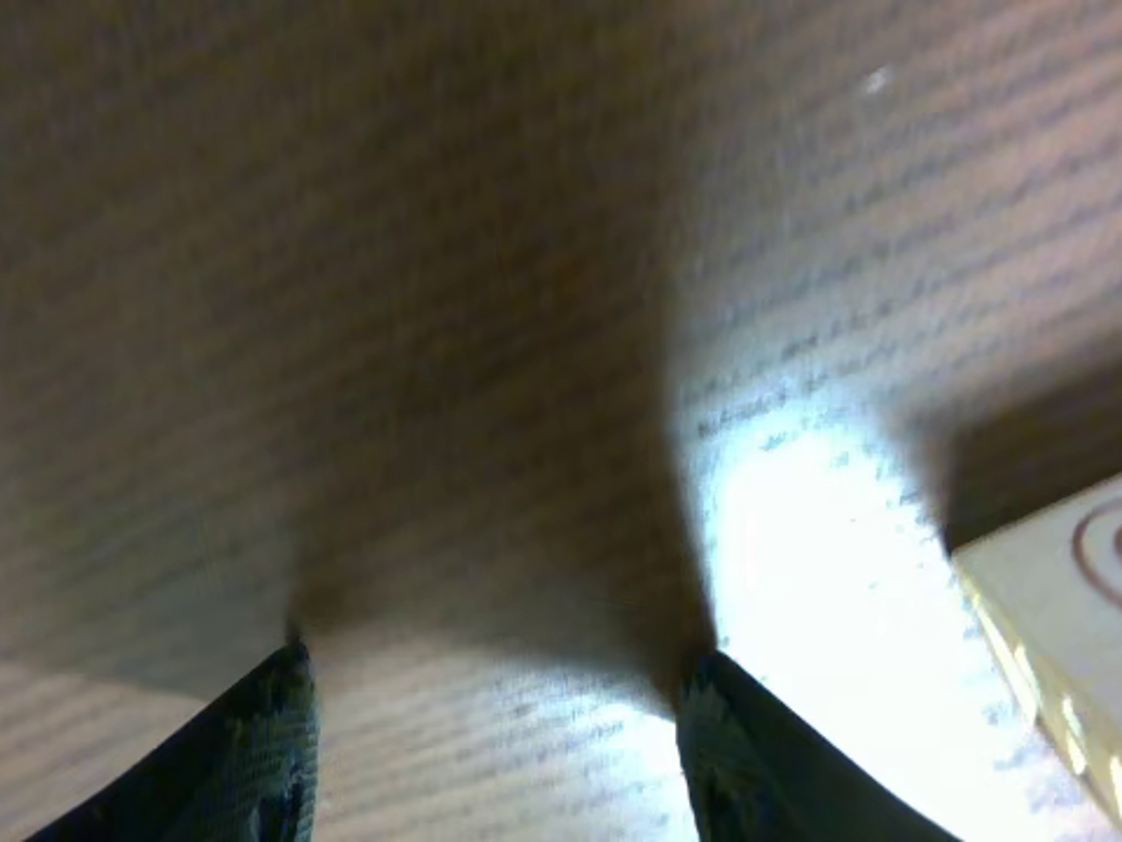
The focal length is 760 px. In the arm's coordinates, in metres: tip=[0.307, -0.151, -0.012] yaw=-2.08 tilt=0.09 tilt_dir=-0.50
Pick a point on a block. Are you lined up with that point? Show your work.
Block: at (1104, 583)
Spot straight below the gripper: (490, 687)
Error right in the image ≈ 0.062 m
Error up in the image ≈ 0.024 m
Image right, in the arm's axes = (cos(yaw), sin(yaw)) = (cos(-2.08), sin(-2.08)) = (-0.487, -0.873)
Image up, in the arm's axes = (-sin(yaw), cos(yaw)) = (0.873, -0.487)
Move = error right × image right + error up × image up = 0.062 × (-0.487, -0.873) + 0.024 × (0.873, -0.487) = (-0.009, -0.066) m
Goal = tip + move = (0.307, -0.151) + (-0.009, -0.066) = (0.298, -0.217) m
Length of the move = √((-0.009)² + (-0.066)²) = 0.067 m
Lined up (within 0.02 m)? 0.067 ≥ 0.02, so no
